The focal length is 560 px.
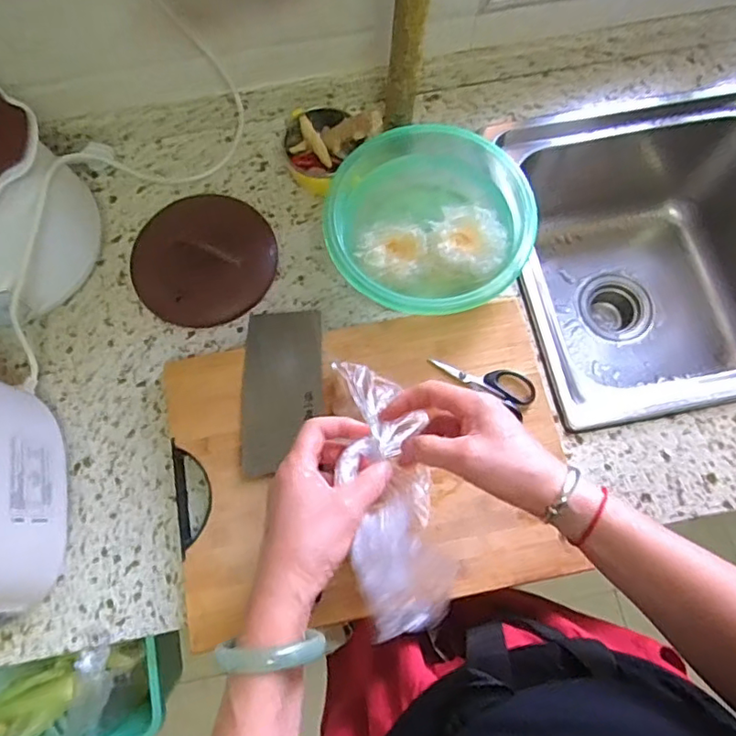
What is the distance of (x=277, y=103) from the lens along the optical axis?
2.325ft

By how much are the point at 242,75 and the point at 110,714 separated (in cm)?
71.9

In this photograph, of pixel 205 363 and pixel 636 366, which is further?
pixel 636 366

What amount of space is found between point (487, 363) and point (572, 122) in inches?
15.25

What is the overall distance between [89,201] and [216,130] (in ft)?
0.628

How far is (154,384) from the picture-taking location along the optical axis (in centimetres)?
62.9

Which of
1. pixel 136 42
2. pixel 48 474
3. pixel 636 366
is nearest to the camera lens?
pixel 48 474

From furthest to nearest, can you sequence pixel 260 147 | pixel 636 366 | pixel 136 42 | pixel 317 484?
pixel 636 366
pixel 260 147
pixel 136 42
pixel 317 484

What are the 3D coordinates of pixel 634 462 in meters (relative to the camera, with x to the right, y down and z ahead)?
(0.284, 0.101, 0.601)

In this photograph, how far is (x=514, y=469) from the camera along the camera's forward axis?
14.77 inches

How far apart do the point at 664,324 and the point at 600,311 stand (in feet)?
0.338

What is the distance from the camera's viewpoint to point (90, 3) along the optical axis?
0.572m

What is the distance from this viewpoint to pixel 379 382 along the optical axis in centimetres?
57.2

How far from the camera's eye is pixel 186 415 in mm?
594

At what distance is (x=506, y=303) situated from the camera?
0.635 m

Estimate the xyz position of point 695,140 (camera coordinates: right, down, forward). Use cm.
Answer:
(46.9, -32.6, 80.9)

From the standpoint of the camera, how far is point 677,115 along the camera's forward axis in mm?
757

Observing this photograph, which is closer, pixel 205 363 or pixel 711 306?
pixel 205 363

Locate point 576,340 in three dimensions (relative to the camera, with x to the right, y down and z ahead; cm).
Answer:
(32.0, -4.2, 86.7)

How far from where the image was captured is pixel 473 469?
38.4 cm

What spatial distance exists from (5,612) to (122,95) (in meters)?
0.563

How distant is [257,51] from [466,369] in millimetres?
429

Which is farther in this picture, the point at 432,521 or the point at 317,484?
the point at 432,521
